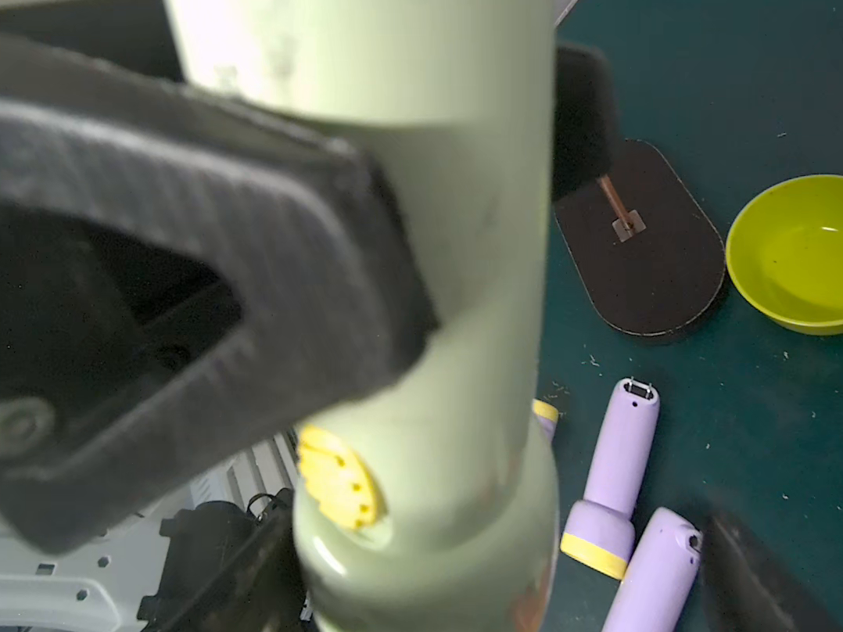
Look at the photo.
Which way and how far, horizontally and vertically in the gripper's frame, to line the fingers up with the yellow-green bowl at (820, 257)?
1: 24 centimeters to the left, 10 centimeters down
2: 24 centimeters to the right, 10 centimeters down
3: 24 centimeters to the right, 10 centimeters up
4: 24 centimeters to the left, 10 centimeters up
2

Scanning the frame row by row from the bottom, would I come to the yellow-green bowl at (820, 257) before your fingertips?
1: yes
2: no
2

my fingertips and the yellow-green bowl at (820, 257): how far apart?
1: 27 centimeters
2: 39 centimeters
2

